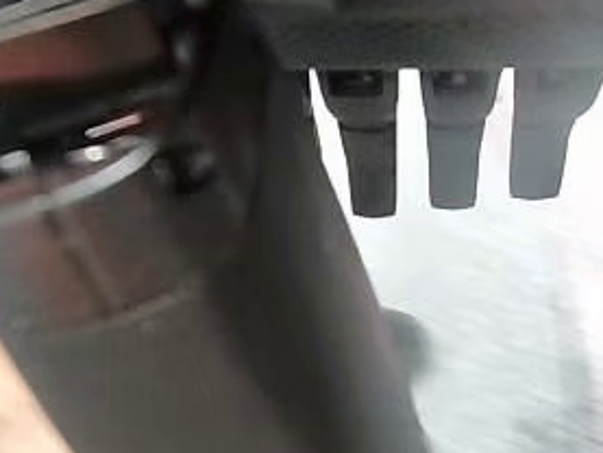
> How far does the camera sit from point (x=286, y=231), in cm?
6.4 centimetres
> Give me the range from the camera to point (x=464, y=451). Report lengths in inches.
23.6 inches
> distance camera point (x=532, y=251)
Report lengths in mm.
646 millimetres
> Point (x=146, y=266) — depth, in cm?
5.7 centimetres
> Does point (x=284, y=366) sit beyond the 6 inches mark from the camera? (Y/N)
N
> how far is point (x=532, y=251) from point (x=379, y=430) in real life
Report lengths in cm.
60.8 centimetres
